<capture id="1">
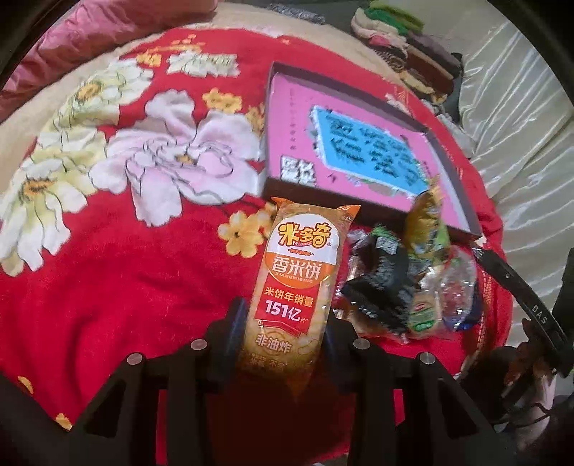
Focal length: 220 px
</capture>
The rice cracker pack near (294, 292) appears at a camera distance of 96 millimetres.
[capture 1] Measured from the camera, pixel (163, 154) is 148 millimetres away.
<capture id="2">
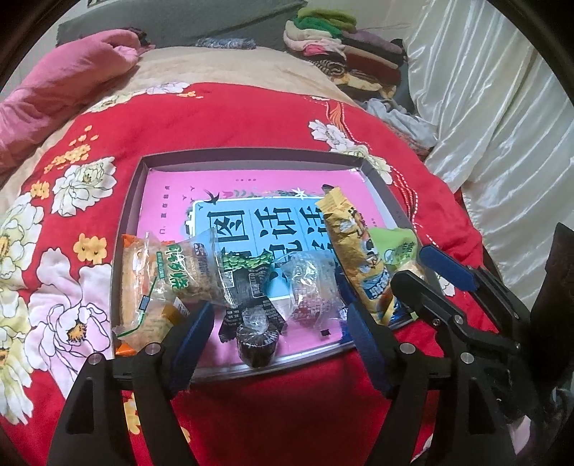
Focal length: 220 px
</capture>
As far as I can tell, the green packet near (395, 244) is 180 millimetres from the camera.
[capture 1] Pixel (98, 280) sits 105 millimetres from the camera.
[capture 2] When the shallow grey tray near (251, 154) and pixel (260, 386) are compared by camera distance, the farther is the shallow grey tray near (251, 154).
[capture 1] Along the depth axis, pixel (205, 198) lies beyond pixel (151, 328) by 22 millimetres.
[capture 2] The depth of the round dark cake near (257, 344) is 128 millimetres.
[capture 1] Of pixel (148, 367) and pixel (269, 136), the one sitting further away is pixel (269, 136).
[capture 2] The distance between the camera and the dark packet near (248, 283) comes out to 158 millimetres.
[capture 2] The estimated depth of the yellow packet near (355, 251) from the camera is 143 millimetres.
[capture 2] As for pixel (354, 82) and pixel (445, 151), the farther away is pixel (354, 82).
